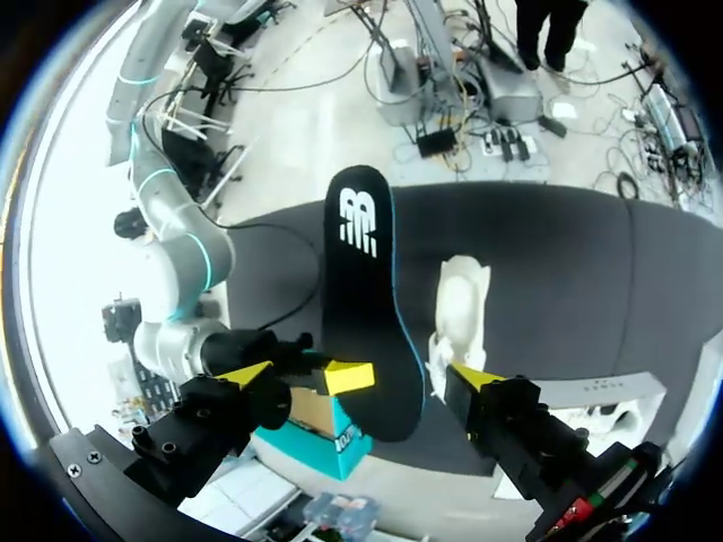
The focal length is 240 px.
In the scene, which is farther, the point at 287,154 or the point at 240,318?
the point at 287,154

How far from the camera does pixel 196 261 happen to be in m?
0.268

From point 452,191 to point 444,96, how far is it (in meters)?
0.934

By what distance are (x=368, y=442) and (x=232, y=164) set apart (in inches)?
100.28

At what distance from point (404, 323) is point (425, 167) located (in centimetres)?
89.7

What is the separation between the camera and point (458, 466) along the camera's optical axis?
17.27 inches

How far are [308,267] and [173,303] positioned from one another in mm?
382

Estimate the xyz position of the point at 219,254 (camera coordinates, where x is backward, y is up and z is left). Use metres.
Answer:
(-0.314, 0.035, 0.217)

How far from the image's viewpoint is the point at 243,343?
0.673ft

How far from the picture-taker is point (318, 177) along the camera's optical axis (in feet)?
4.874

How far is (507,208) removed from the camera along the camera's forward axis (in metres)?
0.369

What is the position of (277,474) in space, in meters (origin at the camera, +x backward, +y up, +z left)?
(-2.179, -2.587, 1.125)

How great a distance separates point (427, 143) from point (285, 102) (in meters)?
1.486

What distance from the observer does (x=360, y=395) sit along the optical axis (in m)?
0.201

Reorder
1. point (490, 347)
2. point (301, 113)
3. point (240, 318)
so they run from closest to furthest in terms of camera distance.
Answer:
1. point (490, 347)
2. point (240, 318)
3. point (301, 113)

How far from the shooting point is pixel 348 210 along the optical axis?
0.187 m

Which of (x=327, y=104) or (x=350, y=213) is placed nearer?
(x=350, y=213)

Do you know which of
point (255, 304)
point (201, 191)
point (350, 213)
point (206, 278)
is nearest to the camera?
point (350, 213)

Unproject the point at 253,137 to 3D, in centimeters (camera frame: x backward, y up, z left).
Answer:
(-181.5, 134.7, 104.5)

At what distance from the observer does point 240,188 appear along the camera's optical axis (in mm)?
1913

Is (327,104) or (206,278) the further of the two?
(327,104)

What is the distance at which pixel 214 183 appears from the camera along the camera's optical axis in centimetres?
205.1

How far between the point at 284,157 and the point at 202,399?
1.941 meters
